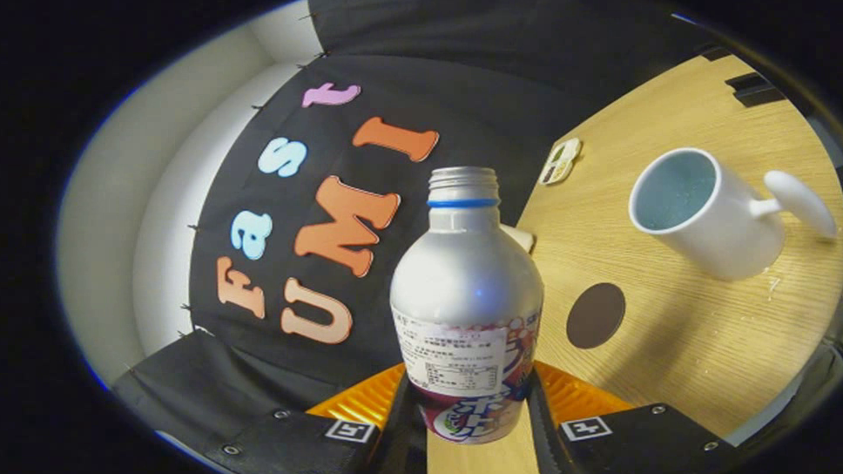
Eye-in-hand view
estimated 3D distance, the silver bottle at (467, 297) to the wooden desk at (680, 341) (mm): 158
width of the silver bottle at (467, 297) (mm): 56
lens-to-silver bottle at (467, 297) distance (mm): 90
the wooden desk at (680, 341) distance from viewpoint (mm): 139
